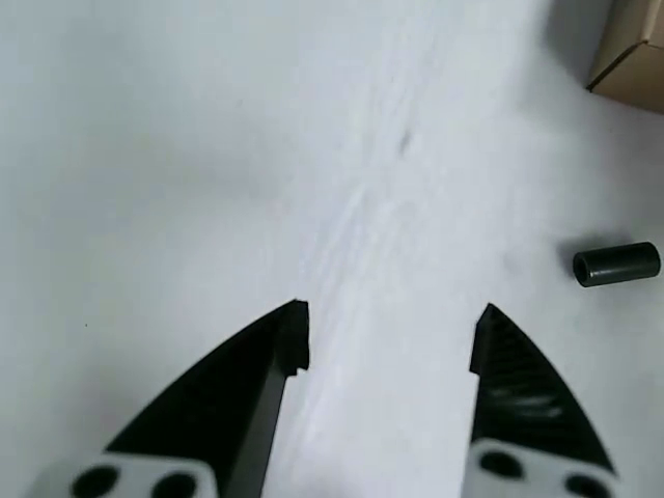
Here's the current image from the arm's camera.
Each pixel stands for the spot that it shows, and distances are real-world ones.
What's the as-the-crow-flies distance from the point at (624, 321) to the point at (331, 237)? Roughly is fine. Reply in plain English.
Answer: Just about 16 centimeters.
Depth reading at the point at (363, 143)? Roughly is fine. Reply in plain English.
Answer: I'd say 26 centimeters.
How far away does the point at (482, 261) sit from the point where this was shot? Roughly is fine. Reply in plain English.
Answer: 25 centimeters.
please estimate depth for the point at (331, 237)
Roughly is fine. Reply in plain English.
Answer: I'd say 25 centimeters.
